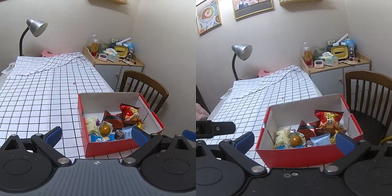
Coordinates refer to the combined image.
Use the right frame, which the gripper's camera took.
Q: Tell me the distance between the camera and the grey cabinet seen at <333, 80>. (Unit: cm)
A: Around 100.7 cm.
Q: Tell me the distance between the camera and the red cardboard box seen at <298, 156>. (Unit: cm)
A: Around 29.4 cm.
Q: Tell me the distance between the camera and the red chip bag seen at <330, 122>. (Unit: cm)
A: Around 37.0 cm.
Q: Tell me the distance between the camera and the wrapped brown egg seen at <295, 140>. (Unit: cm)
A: Around 39.2 cm.
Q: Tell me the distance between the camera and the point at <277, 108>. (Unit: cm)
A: Around 47.5 cm.
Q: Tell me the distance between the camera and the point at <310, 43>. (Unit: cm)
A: Around 117.1 cm.
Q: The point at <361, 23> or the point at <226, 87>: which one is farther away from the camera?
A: The point at <226, 87>.
